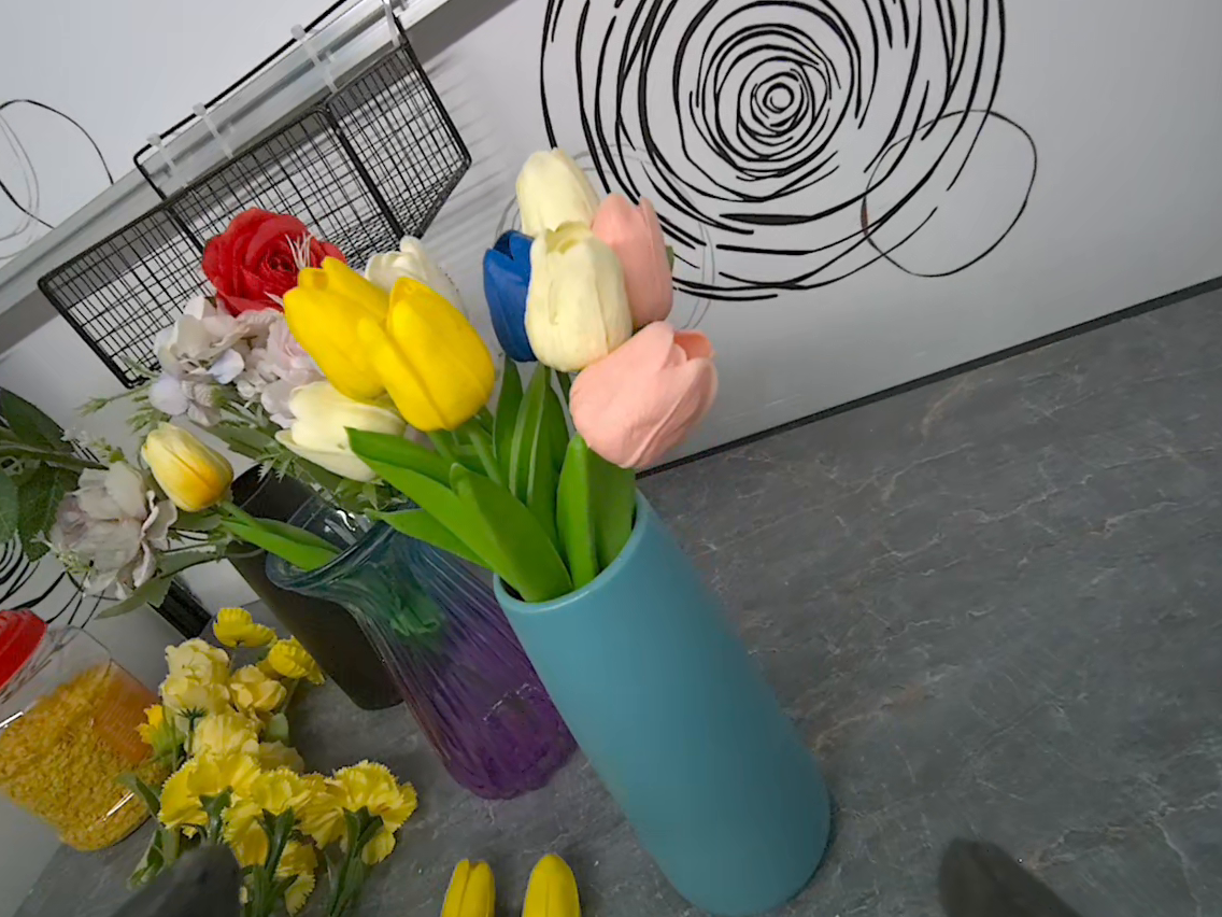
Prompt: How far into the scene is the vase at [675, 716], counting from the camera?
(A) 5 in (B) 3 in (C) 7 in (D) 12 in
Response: D

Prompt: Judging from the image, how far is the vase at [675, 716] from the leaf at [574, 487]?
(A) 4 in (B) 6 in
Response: A

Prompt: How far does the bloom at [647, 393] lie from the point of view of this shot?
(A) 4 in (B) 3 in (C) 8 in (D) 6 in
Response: C

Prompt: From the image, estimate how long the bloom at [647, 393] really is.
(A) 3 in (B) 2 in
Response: B

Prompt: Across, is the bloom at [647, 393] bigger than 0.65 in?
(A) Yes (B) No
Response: A

